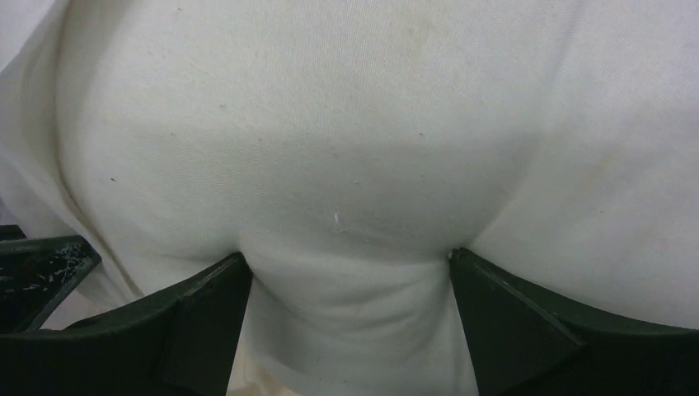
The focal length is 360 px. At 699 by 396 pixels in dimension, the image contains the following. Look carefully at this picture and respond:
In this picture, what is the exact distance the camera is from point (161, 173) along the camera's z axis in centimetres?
12.7

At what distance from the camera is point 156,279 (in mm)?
146

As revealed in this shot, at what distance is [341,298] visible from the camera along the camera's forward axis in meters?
0.131

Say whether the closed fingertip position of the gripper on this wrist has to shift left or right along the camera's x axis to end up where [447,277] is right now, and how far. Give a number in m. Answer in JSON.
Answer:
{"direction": "right", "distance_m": 0.035}

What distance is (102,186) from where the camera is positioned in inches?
5.32

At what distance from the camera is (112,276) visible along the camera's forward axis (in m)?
0.154

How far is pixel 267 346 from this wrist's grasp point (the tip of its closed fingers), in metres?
0.049

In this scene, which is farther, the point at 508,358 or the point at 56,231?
the point at 56,231

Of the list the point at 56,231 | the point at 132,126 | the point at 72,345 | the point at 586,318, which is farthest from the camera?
the point at 56,231

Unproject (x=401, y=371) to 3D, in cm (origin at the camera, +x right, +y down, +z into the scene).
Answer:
(1.9, 6.9, 14.5)

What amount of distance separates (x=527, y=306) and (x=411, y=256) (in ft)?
0.148

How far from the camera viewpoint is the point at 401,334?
13.6 centimetres

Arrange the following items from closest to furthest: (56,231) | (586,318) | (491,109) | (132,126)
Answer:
(586,318) → (491,109) → (132,126) → (56,231)

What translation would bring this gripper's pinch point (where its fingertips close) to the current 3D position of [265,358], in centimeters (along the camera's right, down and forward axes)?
(-3.7, 4.0, 0.3)

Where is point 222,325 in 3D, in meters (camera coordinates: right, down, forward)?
(-0.043, 0.040, 0.115)

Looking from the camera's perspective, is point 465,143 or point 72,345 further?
point 465,143

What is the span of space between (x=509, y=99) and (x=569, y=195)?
0.115 feet

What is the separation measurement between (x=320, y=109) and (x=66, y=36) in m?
0.096

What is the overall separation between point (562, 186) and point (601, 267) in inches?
1.11

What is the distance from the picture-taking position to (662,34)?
9.3 cm

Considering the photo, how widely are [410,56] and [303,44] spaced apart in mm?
32

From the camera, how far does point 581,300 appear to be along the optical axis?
0.114m

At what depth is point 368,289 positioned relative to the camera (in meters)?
0.129

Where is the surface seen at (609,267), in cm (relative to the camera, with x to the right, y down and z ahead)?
(7.8, 2.0, 10.9)

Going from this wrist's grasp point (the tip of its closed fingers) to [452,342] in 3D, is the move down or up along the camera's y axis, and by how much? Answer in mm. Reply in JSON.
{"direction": "down", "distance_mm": 28}
